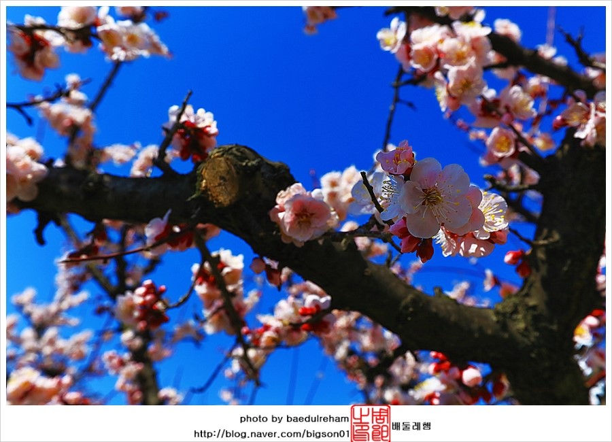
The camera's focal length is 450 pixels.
Quick one: depth of the thin twig @ (228, 307) (m)? Round it.
Answer:
0.23
Quick one: depth of the white plum blossom @ (434, 198) (m)? Round it.
Answer:
0.12
Quick one: depth of the spot at pixel (544, 67) (m)? Round it.
Answer:
0.32
Quick one: depth of the blurred branch @ (516, 53) (m)? Round it.
Answer:
0.32
Quick one: depth of the knot on branch @ (219, 180) (m)? Round it.
Answer:
0.18
